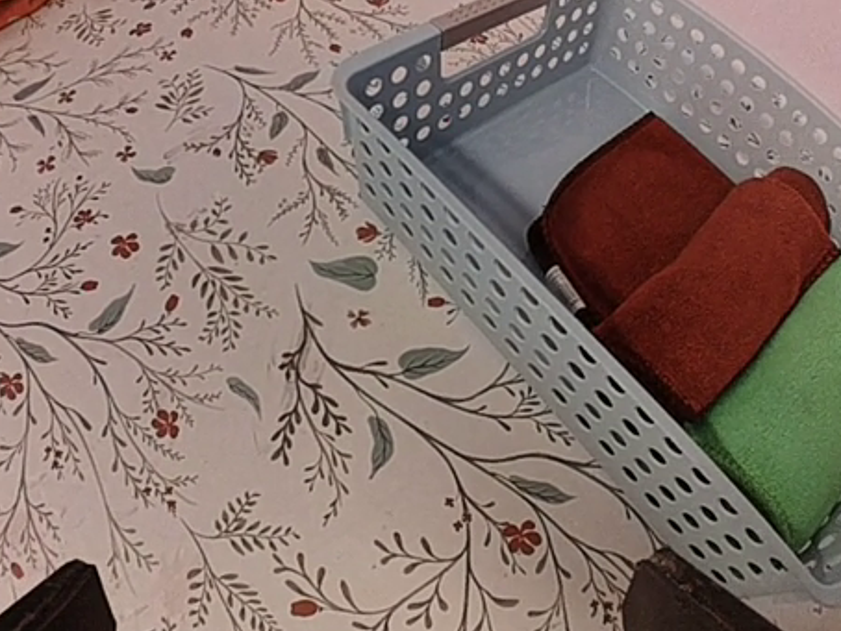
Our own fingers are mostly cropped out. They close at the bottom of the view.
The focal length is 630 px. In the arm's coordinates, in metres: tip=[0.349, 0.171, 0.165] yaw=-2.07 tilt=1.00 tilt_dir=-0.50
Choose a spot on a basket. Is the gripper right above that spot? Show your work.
Basket: at (462, 152)
Spot straight below the gripper: (369, 618)
Error right in the image ≈ 0.058 m
Error up in the image ≈ 0.237 m
Image right, in the arm's axes = (cos(yaw), sin(yaw)) = (cos(-2.07), sin(-2.07)) = (-0.479, -0.878)
Image up, in the arm's axes = (-sin(yaw), cos(yaw)) = (0.878, -0.479)
Move = error right · image right + error up · image up = 0.058 · (-0.479, -0.878) + 0.237 · (0.878, -0.479) = (0.180, -0.164) m
New position = tip + move = (0.349, 0.171) + (0.180, -0.164) = (0.529, 0.007) m
Distance to move = √(0.180² + (-0.164)²) = 0.244 m
Lined up (within 0.02 m)? 0.244 ≥ 0.02, so no
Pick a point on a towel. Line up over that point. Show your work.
Towel: at (795, 428)
Spot straight below the gripper: (369, 618)
Error right in the image ≈ 0.164 m
Error up in the image ≈ 0.047 m
Image right, in the arm's axes = (cos(yaw), sin(yaw)) = (cos(-2.07), sin(-2.07)) = (-0.479, -0.878)
Image up, in the arm's axes = (-sin(yaw), cos(yaw)) = (0.878, -0.479)
Move = error right · image right + error up · image up = 0.164 · (-0.479, -0.878) + 0.047 · (0.878, -0.479) = (-0.037, -0.167) m
New position = tip + move = (0.349, 0.171) + (-0.037, -0.167) = (0.312, 0.004) m
Distance to move = √((-0.037)² + (-0.167)²) = 0.171 m
Lined up before moving (within 0.02 m)? 0.171 ≥ 0.02, so no
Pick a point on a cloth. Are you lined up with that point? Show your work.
Cloth: at (701, 319)
Spot straight below the gripper: (369, 618)
Error right in the image ≈ 0.135 m
Error up in the image ≈ 0.099 m
Image right, in the arm's axes = (cos(yaw), sin(yaw)) = (cos(-2.07), sin(-2.07)) = (-0.479, -0.878)
Image up, in the arm's axes = (-sin(yaw), cos(yaw)) = (0.878, -0.479)
Move = error right · image right + error up · image up = 0.135 · (-0.479, -0.878) + 0.099 · (0.878, -0.479) = (0.022, -0.166) m
New position = tip + move = (0.349, 0.171) + (0.022, -0.166) = (0.371, 0.005) m
Distance to move = √(0.022² + (-0.166)²) = 0.167 m
Lined up (within 0.02 m)? 0.167 ≥ 0.02, so no
